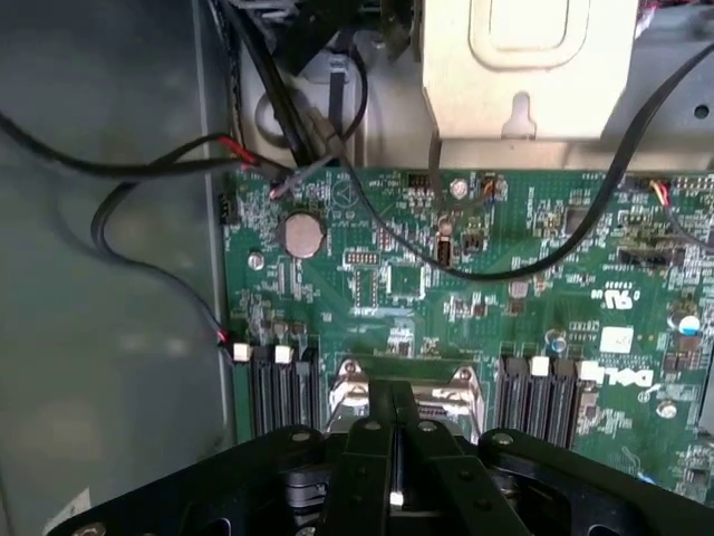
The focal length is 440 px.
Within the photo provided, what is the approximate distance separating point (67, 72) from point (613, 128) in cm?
20.6

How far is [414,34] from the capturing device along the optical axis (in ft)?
0.409

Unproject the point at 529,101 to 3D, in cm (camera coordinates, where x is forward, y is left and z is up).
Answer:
(10.7, -4.2, 4.2)

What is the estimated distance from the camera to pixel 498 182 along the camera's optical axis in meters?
0.191

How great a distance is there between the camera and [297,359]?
0.211 meters

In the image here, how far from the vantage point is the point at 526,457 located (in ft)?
0.315

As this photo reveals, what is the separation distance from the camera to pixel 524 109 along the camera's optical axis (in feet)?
0.353

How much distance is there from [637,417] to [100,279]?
9.25 inches

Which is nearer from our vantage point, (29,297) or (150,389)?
(29,297)

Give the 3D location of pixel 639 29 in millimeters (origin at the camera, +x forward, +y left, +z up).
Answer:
(166, -108, 93)

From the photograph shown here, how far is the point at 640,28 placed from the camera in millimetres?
166

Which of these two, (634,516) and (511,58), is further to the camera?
(511,58)

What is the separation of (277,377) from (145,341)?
0.079m

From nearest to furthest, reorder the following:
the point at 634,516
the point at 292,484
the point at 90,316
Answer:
1. the point at 634,516
2. the point at 292,484
3. the point at 90,316

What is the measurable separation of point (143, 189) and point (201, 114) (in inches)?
2.29

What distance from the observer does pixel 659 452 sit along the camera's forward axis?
21.0 centimetres

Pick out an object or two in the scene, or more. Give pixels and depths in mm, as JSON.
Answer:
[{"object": "motherboard", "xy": [501, 257], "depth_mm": 198}]

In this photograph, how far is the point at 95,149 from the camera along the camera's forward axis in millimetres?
133
